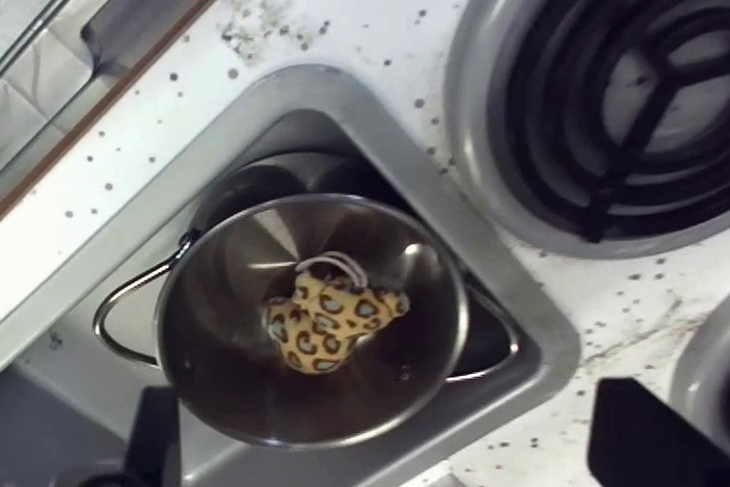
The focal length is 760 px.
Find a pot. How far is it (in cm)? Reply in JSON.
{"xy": [307, 407], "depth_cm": 33.8}
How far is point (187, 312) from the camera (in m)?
0.31
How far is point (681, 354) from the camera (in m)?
0.31
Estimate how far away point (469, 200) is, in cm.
26.8
